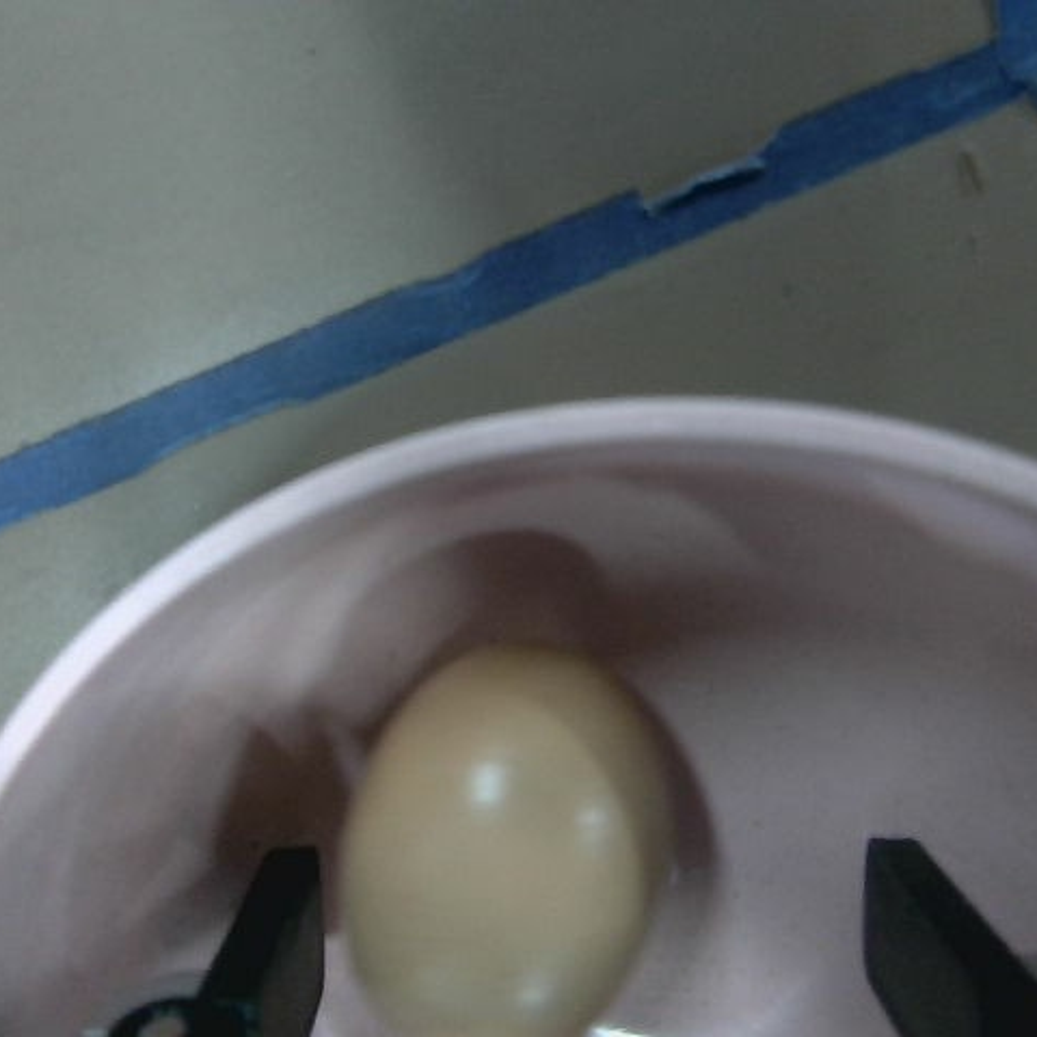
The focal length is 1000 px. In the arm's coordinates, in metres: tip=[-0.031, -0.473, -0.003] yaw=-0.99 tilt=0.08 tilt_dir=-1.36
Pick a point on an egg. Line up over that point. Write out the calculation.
Egg: at (495, 845)
Spot straight below the gripper: (589, 881)
Gap right in the image ~ -0.015 m
Gap up in the image ~ 0.013 m
Image right, in the arm's axes = (cos(yaw), sin(yaw)) = (cos(-0.99), sin(-0.99)) = (0.549, -0.836)
Image up, in the arm's axes = (-sin(yaw), cos(yaw)) = (0.836, 0.549)
Move = gap right * image right + gap up * image up = -0.015 * (0.549, -0.836) + 0.013 * (0.836, 0.549) = (0.003, 0.020) m
Target = tip + move = (-0.031, -0.473) + (0.003, 0.020) = (-0.028, -0.453) m
Distance to move = sqrt(0.003**2 + 0.020**2) = 0.02022 m
Lined up before the move (within 0.02 m)? 0.02022 >= 0.02, so no
